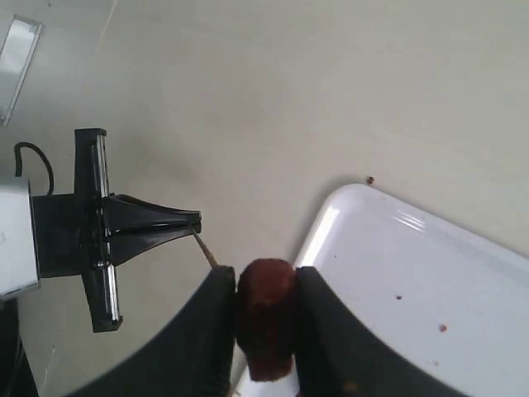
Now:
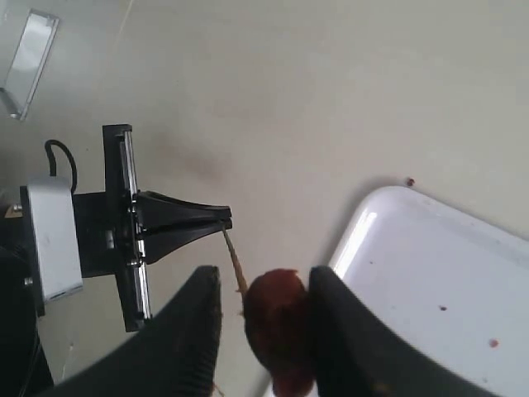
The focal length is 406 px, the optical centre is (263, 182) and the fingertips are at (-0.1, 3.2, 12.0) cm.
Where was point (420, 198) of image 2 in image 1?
[378, 195]
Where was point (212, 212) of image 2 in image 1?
[182, 216]
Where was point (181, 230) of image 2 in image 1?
[150, 233]
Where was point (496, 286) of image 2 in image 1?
[444, 275]
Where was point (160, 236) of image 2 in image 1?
[128, 239]
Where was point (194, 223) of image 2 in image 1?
[164, 227]
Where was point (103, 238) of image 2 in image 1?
[68, 239]
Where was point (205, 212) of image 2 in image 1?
[176, 216]
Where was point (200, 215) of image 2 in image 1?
[170, 219]
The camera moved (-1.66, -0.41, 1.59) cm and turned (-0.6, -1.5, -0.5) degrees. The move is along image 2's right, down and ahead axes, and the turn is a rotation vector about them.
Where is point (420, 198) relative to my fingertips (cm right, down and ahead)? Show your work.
Same point in image 1: (378, 195)
Lens distortion: small
Without the rotation = (378, 195) rotated by (0.6, 1.5, 0.5) degrees = (389, 192)
Parallax in x = 389 − 420 = -31 px
Pixels from centre = 389 − 263 = 126 px
Depth = (focal length × move right − pixels from centre × move ahead) ÷ parallax = (406 × (-1.66) − 126 × 1.59) ÷ (-31) = (-673.96 − 200.34) ÷ (-31) = -874.3 ÷ (-31) = 28.2 cm
Right of the camera = (x − centre x) × depth ÷ focal length = (420 − 263) × 28.2 ÷ 406 = 10.9 cm
Down from the camera = (y − centre y) × depth ÷ focal length = (198 − 182) × 28.2 ÷ 406 = 1.1 cm
Offset = (right, down, depth) − fingertips = (10.9, 1.1, 28.2) − (-0.1, 3.2, 12.0) = (11.0, -2.1, 16.2) cm
Would closing now pinch that exact spot? no
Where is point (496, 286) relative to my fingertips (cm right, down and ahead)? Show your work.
Same point in image 1: (444, 275)
Lens distortion: small
Without the rotation = (444, 275) rotated by (0.6, 1.5, 0.5) degrees = (456, 273)
Parallax in x = 456 − 496 = -40 px
Pixels from centre = 456 − 263 = 193 px
Depth = (focal length × move right − pixels from centre × move ahead) ÷ parallax = (406 × (-1.66) − 193 × 1.59) ÷ (-40) = (-673.96 − 306.87) ÷ (-40) = -980.83 ÷ (-40) = 24.5 cm
Right of the camera ≈ 13.9 cm
Down from the camera ≈ 6.2 cm
Offset = (right, down, depth) − fingertips = (13.9, 6.2, 24.5) − (-0.1, 3.2, 12.0) = (14.0, 3.0, 12.5) cm
Would closing now pinch that exact spot? no
